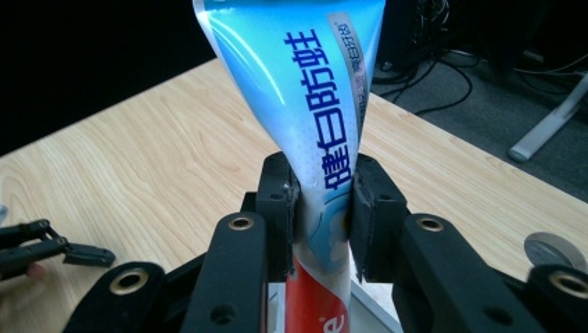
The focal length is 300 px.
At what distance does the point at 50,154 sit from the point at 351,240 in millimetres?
468

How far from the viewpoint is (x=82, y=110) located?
610mm

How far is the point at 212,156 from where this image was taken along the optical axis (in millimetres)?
386

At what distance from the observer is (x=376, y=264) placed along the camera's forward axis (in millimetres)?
80

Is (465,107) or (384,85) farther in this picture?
(384,85)

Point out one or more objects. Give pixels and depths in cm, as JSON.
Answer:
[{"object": "toothpaste tube", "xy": [305, 97], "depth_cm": 8.1}]

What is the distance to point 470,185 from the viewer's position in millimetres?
337

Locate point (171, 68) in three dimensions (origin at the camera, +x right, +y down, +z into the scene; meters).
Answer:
(-0.281, -0.225, 0.691)

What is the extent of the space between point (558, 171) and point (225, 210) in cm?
135.3

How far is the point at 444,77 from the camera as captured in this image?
156.3 centimetres

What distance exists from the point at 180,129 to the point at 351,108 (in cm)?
38.1

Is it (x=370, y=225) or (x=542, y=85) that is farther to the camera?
(x=542, y=85)

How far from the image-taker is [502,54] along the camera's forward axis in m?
1.32

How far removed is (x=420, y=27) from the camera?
1.48 m

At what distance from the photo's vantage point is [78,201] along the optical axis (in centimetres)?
34.9

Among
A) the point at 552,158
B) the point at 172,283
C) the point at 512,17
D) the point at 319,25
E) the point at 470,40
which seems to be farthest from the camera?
the point at 470,40

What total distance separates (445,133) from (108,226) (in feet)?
1.37

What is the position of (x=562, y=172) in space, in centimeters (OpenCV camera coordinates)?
(101.9, 2.5, 113.4)
